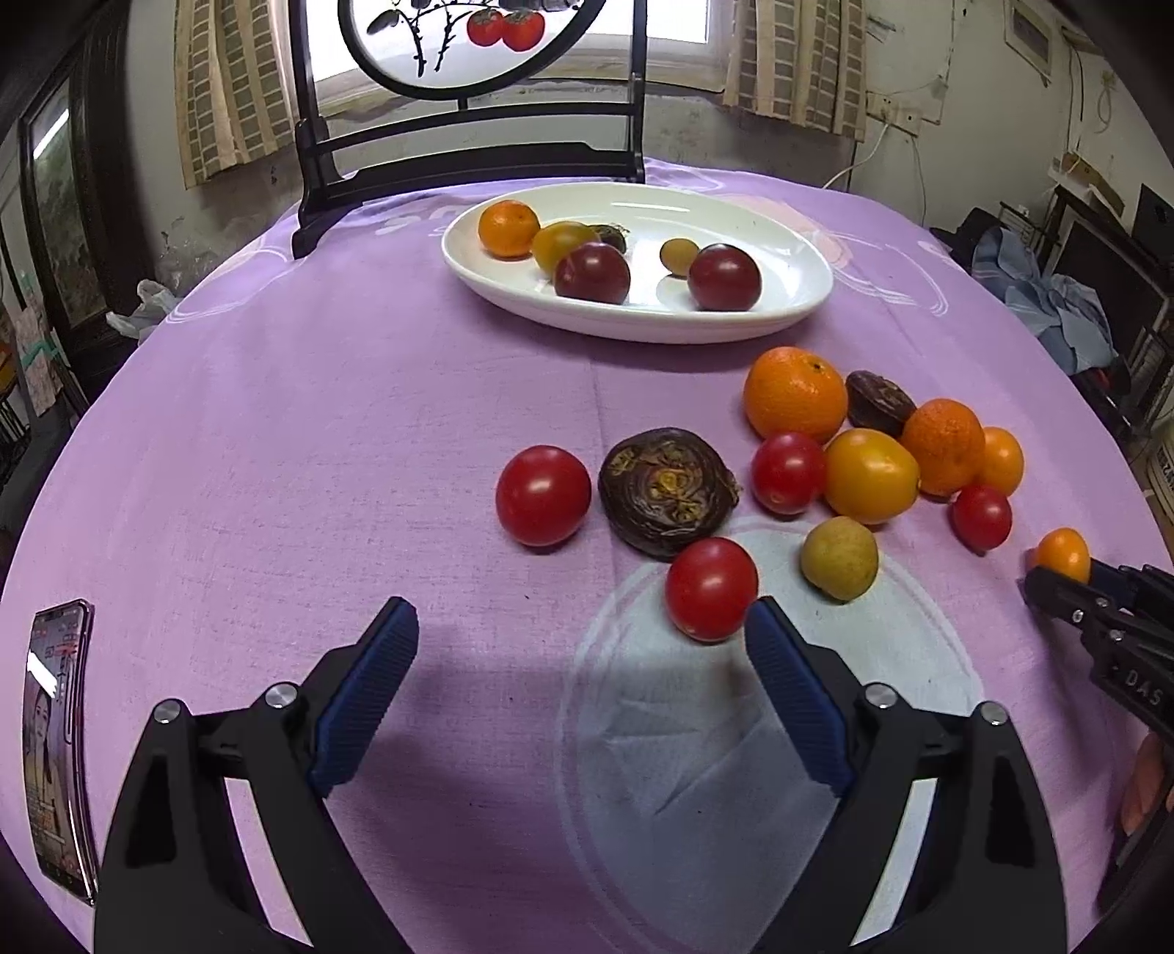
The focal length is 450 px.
One person says the red tomato seen at (544, 488) is left of the brown nut-like fruit seen at (878, 405) in the camera view; another says right. Which word did the mistaken person use: right or left? Right
Which direction, as seen by the camera, would carry the red tomato seen at (544, 488) away from the brown nut-like fruit seen at (878, 405) rather than toward it: right or left? Left
As a diptych made by cutting this image in two, which panel omits the part of the purple cloth seen at (299, 452), left or right? Right
